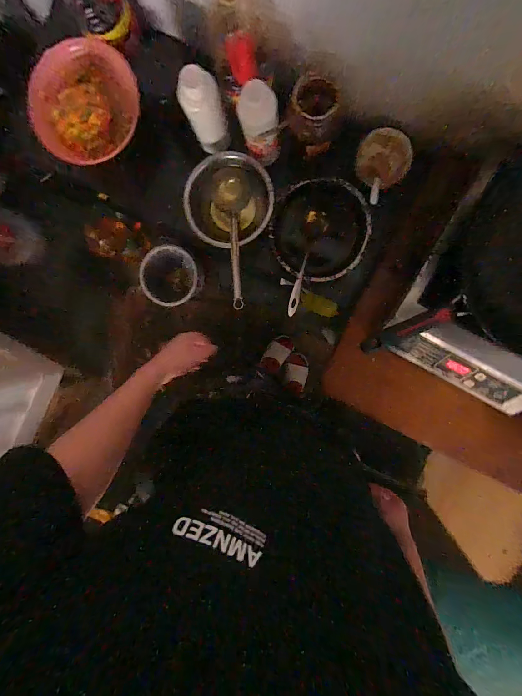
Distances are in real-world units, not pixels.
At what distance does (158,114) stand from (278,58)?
0.37 m

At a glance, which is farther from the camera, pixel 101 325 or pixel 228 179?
pixel 101 325

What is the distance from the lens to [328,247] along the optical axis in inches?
29.11

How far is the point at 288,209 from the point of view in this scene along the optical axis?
0.71 m

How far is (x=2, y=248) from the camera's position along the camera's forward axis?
1.06 metres

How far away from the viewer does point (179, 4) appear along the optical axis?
64.5 centimetres

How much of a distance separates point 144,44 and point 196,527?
942 mm

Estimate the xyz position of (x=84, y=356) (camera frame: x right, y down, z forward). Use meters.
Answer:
(-0.710, 0.034, 1.250)

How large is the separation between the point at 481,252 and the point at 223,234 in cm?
56.9

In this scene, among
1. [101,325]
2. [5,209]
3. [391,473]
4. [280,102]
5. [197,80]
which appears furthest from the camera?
[101,325]

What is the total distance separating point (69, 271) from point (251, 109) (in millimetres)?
919

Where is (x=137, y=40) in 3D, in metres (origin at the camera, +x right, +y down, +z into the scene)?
(-0.269, -0.668, 0.676)

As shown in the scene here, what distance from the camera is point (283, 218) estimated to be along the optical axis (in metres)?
0.72

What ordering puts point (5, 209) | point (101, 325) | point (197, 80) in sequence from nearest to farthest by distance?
point (197, 80)
point (5, 209)
point (101, 325)

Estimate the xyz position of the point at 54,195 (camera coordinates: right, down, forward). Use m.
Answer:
(-0.702, -0.518, 1.059)

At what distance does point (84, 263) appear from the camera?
1169 millimetres

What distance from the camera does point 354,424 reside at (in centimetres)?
77.9

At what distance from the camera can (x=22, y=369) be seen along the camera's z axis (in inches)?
42.21

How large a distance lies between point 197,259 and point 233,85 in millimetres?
686

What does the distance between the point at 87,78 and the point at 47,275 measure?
27.65 inches

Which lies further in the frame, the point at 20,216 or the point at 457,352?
the point at 20,216

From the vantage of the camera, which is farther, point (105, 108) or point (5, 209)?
point (5, 209)

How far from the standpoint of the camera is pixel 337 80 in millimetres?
612
